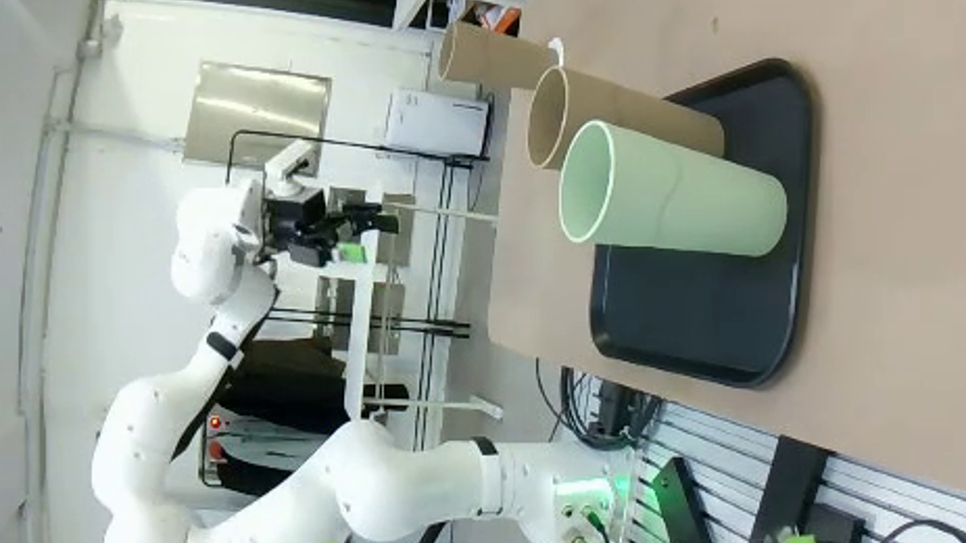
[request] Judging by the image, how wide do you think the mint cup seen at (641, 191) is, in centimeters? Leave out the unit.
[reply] 7.3
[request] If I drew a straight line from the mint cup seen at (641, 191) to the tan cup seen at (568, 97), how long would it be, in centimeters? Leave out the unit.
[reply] 12.3
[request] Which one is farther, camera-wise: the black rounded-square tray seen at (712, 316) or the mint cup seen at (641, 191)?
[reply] black rounded-square tray
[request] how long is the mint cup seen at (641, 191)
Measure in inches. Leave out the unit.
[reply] 6.8
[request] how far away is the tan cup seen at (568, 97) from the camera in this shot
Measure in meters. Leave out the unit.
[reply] 0.556
